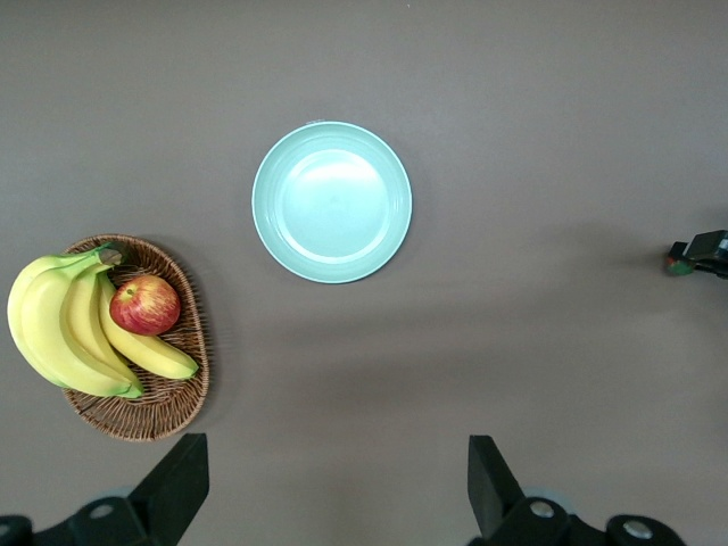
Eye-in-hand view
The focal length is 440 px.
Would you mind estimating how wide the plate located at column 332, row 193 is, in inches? about 7.8 inches
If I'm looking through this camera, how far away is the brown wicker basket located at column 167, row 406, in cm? about 60.2 centimeters
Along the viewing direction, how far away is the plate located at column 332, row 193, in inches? about 22.1 inches
